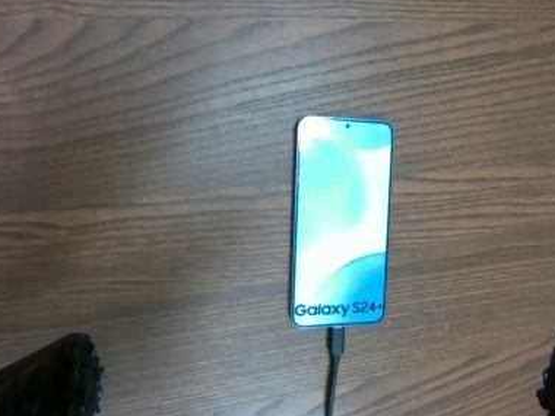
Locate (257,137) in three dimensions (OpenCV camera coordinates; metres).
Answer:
(-0.013, -0.051, 0.346)

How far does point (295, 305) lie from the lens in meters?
0.357

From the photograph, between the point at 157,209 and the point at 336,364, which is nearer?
the point at 157,209

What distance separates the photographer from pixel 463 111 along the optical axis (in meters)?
0.375

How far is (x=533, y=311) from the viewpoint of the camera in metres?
0.408

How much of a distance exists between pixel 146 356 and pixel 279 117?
19.5 centimetres

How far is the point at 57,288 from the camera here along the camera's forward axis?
13.15 inches

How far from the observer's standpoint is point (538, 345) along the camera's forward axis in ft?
1.354

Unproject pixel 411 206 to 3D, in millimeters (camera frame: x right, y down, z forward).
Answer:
(108, -1, 375)

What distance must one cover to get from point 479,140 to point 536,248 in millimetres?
114

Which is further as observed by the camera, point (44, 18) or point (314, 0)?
point (314, 0)

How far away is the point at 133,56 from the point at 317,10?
5.27 inches

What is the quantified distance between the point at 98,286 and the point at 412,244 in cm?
23.5

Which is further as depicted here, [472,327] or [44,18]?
[472,327]

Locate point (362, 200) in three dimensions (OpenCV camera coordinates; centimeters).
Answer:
(6.6, -0.6, 35.7)

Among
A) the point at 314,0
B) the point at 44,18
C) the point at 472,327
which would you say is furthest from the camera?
the point at 472,327

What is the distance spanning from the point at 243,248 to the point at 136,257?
73 mm

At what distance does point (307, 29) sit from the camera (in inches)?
13.57

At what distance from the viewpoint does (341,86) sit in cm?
35.3

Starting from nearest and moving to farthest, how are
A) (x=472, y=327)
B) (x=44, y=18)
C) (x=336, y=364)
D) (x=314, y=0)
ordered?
(x=44, y=18)
(x=314, y=0)
(x=336, y=364)
(x=472, y=327)

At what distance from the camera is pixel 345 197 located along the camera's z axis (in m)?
0.355

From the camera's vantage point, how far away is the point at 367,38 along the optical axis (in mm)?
354

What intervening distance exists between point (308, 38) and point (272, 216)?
0.134 meters
